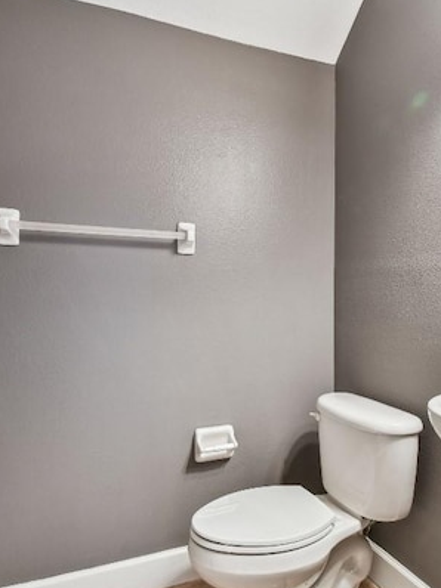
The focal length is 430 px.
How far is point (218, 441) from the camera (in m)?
1.598
